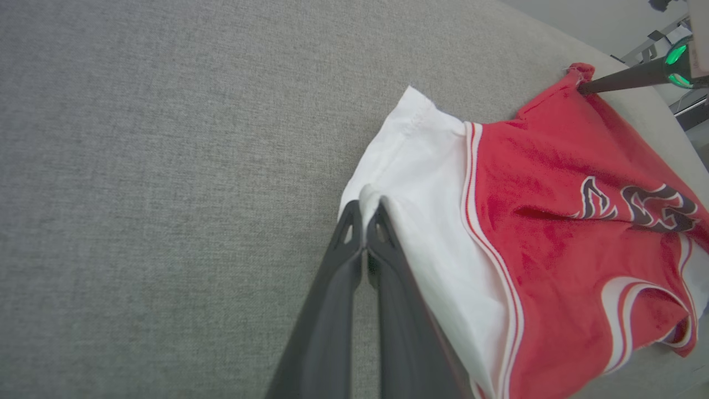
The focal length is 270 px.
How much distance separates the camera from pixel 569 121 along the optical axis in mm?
262

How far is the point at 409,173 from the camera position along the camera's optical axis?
0.502 ft

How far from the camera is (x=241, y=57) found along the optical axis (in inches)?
6.25

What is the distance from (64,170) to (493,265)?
0.716 ft

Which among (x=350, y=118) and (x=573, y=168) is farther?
(x=573, y=168)

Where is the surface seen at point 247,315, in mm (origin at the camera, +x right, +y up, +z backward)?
(-48, -56, -120)

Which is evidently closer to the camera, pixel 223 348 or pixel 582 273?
pixel 223 348

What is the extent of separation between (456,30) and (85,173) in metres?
0.292

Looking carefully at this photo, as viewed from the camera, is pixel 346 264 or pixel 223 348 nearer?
pixel 346 264

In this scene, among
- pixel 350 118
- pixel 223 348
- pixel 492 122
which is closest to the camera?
pixel 223 348

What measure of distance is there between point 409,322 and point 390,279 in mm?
12

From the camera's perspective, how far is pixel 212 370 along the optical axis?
110mm

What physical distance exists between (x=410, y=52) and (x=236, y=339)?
0.221 m

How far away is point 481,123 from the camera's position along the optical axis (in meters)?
0.209

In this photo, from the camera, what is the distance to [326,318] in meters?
0.061

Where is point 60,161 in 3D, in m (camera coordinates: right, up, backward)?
(-0.128, 0.012, -0.112)

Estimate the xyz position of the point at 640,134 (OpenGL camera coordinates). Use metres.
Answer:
(0.361, 0.070, -0.327)

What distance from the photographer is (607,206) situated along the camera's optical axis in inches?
8.44

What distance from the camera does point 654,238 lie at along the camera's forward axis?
24.0 cm

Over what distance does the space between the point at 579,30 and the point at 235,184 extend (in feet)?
2.785

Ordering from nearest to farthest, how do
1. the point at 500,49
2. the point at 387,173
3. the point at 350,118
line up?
the point at 387,173
the point at 350,118
the point at 500,49

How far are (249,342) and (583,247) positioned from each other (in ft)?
0.755

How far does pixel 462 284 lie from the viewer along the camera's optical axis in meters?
0.145
